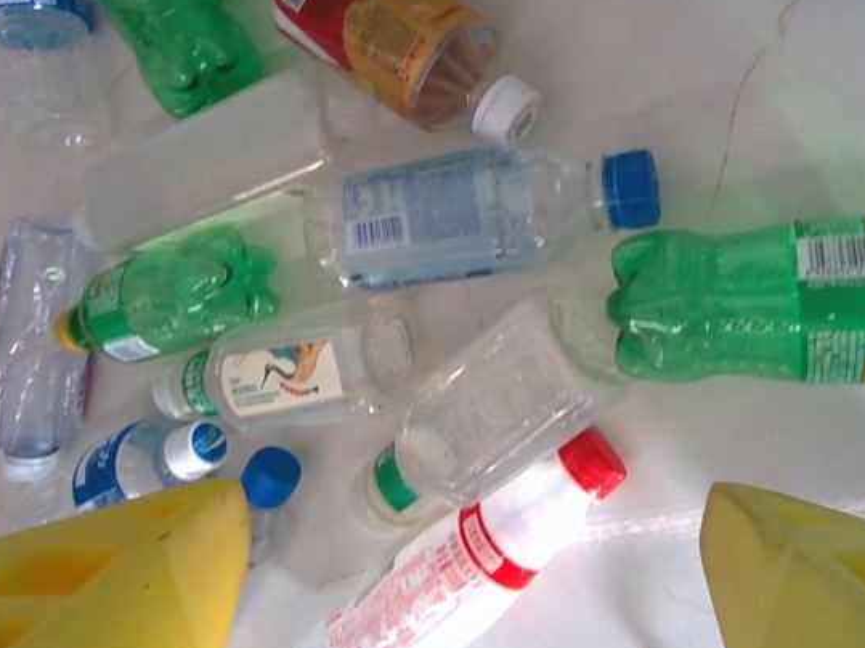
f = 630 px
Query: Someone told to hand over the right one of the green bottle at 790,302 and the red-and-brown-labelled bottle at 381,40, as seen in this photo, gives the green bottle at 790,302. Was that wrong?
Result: No.
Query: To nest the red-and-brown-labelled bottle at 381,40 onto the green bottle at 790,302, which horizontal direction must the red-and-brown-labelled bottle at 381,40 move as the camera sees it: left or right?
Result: Right.
